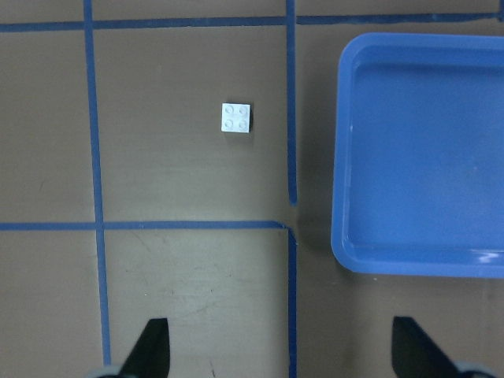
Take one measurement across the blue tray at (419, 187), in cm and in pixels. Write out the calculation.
Actual span: about 26.5 cm
Edge pixels: (417, 274), (424, 34)
Span in pixels = sqrt((424 - 417)^2 + (274 - 34)^2) = 240 px
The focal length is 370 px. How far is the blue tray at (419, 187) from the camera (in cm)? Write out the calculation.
Distance from the camera = focal length * actual span / span in pixels = 370 * 26.5 / 240 = 40.9 cm
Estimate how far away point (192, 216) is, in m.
0.456
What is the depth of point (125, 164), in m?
0.452
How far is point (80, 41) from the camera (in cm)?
43.7
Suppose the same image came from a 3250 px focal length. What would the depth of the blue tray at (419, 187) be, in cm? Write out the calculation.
Distance from the camera = focal length * actual span / span in pixels = 3250 * 26.5 / 240 = 358.9 cm
